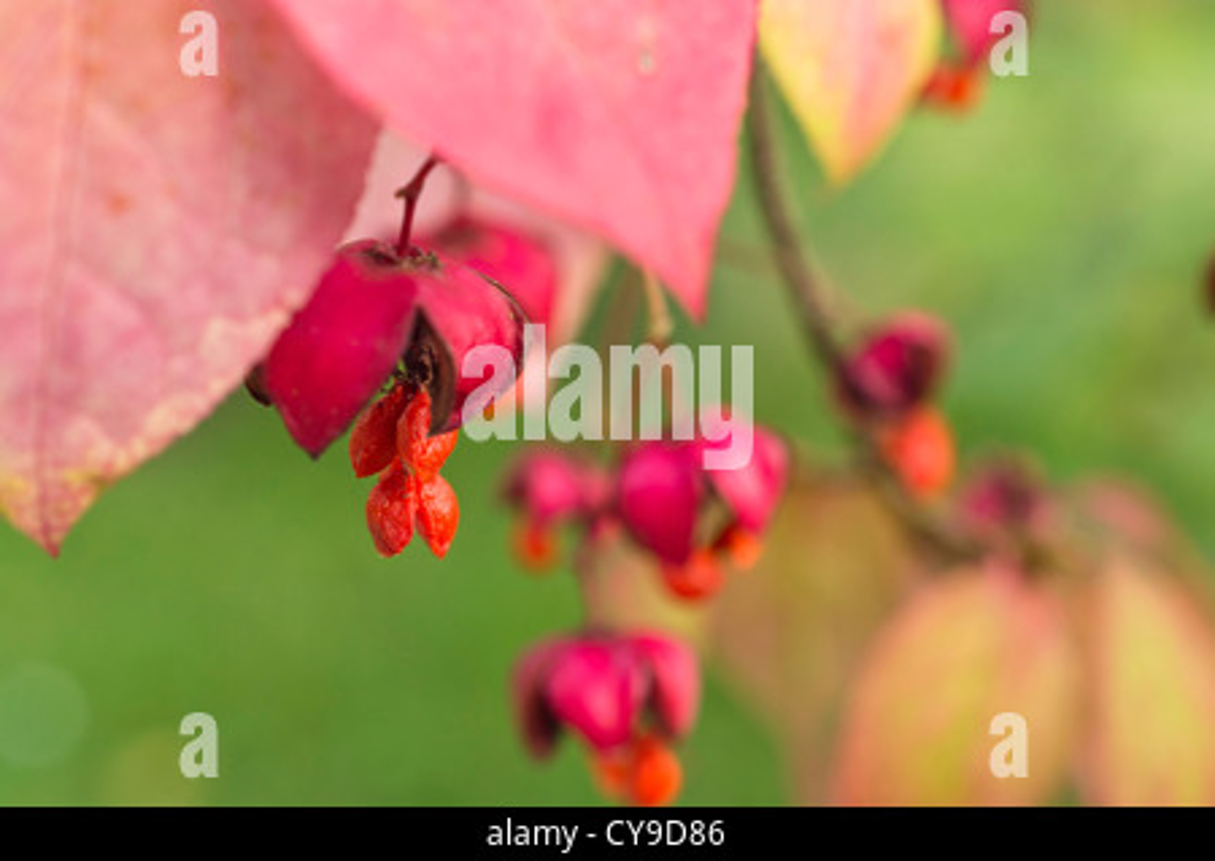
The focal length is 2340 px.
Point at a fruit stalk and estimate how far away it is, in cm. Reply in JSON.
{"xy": [830, 338], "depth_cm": 22.0}
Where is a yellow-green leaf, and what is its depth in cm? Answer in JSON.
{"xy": [962, 697], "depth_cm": 21.7}
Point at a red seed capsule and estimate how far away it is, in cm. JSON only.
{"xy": [392, 511], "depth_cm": 14.6}
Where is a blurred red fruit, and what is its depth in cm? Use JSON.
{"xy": [919, 452], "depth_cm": 22.2}
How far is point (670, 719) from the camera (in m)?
0.203
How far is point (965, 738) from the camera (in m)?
0.215
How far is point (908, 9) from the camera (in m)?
0.157
